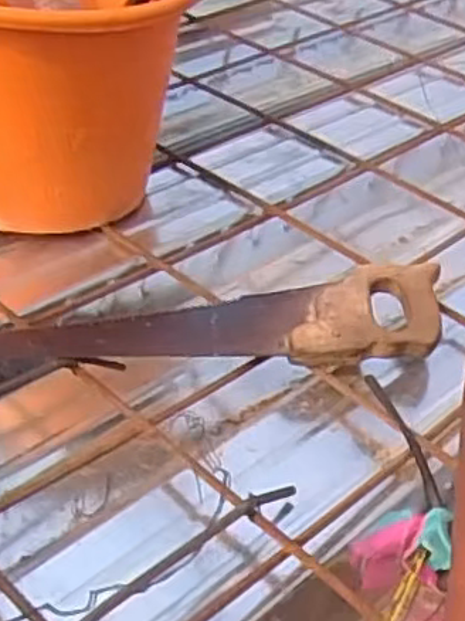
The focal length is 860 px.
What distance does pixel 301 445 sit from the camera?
2.129ft

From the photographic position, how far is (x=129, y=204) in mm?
844

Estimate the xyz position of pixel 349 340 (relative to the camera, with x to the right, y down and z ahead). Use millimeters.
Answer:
(94, 25, 681)

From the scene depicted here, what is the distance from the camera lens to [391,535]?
61.4 centimetres

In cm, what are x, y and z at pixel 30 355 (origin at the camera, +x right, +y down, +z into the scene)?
(-15.2, 3.5, 65.4)

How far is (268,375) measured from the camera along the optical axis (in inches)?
30.66

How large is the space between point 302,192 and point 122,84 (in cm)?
26.7

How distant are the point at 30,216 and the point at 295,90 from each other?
60.1cm

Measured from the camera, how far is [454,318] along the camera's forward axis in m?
0.759

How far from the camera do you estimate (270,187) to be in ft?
3.062

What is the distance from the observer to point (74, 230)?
2.713ft

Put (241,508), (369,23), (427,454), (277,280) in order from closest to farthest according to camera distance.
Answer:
1. (241,508)
2. (427,454)
3. (277,280)
4. (369,23)

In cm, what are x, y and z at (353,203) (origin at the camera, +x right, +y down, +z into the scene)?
(14.1, -12.2, 99.2)

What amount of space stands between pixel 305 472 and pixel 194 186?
1.316 ft

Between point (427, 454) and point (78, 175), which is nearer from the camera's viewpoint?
point (427, 454)

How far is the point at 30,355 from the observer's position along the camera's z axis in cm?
65.4

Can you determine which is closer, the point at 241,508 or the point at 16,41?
the point at 241,508

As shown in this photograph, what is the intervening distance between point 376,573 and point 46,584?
0.800ft

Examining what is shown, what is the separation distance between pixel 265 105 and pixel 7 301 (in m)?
0.641

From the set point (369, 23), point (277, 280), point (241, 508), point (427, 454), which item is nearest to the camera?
point (241, 508)

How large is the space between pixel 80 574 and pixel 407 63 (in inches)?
37.54

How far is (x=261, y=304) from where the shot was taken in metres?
0.724

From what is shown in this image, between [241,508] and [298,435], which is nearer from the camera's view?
[241,508]
